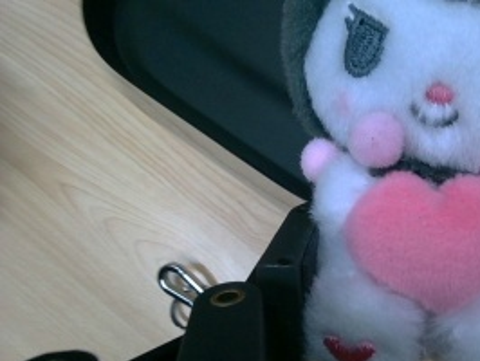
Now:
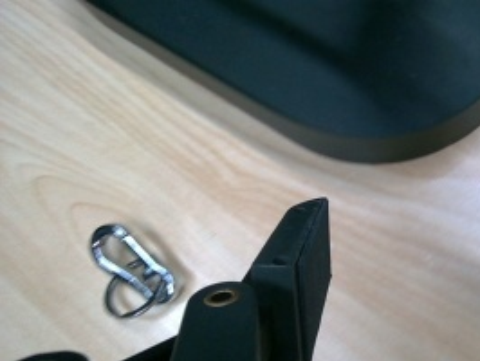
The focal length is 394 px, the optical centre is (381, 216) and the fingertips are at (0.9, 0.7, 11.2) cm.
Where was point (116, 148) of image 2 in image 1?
[164, 197]
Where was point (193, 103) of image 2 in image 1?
[221, 162]
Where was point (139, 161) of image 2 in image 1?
[184, 208]
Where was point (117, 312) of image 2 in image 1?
[180, 323]
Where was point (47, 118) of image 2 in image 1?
[108, 169]
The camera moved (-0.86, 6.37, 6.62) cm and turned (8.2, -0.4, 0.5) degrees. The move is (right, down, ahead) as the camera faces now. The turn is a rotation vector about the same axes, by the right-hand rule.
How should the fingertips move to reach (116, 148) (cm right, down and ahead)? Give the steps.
Match in image 1: (164, 197)
Lens distortion: small
Corrected for the turn = (164, 197) rotated by (-8.2, 0.4, -0.5) degrees = (167, 255)
Disparity in y = 255 − 148 = 107 px
Pixels from centre = 255 − 216 = 39 px
Depth = (focal length × move down − pixels from centre × move ahead) / disparity = (394 × 6.37 − 39 × 6.62) / 107 = (2509.78 − 258.18) / 107 = 2251.6 / 107 = 21.0 cm
Right of the camera ≈ -14.3 cm
Down from the camera ≈ -3.6 cm
Offset = (right, down, depth) − fingertips = (-14.3, -3.6, 21.0) − (0.9, 0.7, 11.2) = (-15.2, -4.3, 9.8) cm
Between the fingers? no
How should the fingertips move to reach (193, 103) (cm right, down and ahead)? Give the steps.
Match in image 1: (221, 162)
Lens distortion: small
Corrected for the turn = (221, 162) rotated by (-8.2, 0.4, -0.5) degrees = (225, 220)
Disparity in y = 220 − 103 = 117 px
Pixels from centre = 220 − 216 = 4 px
Depth = (focal length × move down − pixels from centre × move ahead) / disparity = (394 × 6.37 − 4 × 6.62) / 117 = (2509.78 − 26.48) / 117 = 2483.3 / 117 = 21.2 cm
Right of the camera = (x − centre x) × depth / focal length = (193 − 381) × 21.2 / 394 = -10.1 cm
Down from the camera = (y − centre y) × depth / focal length = (103 − 216) × 21.2 / 394 = -6.1 cm
Offset = (right, down, depth) − fingertips = (-10.1, -6.1, 21.2) − (0.9, 0.7, 11.2) = (-11.0, -6.8, 10.0) cm
Between the fingers? no
